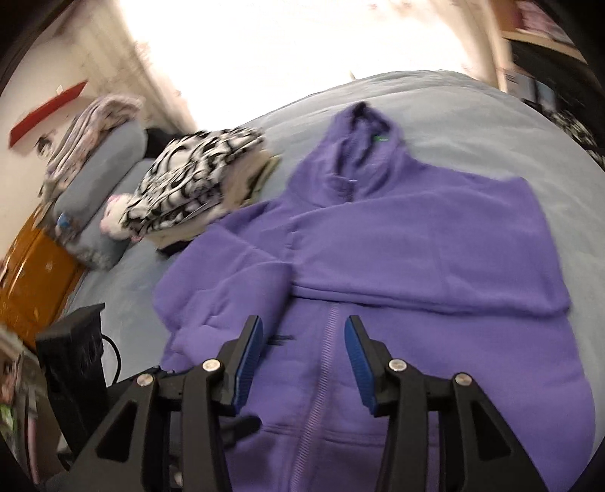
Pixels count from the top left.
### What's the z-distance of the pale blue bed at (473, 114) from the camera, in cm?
34.6 cm

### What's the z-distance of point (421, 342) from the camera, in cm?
16.3 cm

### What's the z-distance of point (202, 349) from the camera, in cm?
20.9 cm

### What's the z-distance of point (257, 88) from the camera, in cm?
98.4 cm

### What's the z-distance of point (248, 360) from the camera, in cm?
8.5 cm

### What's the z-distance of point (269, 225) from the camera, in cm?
36.0 cm

